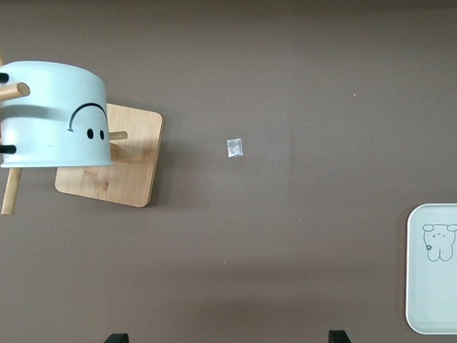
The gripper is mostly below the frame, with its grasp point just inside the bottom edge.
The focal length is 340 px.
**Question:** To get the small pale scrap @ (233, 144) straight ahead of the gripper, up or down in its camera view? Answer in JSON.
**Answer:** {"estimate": "up"}

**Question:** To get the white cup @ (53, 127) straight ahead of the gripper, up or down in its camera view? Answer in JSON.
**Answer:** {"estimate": "up"}

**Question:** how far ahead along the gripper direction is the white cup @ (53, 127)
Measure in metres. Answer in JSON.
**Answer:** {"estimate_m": 0.123}

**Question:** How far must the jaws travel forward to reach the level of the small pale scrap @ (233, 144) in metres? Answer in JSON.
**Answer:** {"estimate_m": 0.415}

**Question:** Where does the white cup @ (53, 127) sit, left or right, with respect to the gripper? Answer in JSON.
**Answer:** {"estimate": "left"}

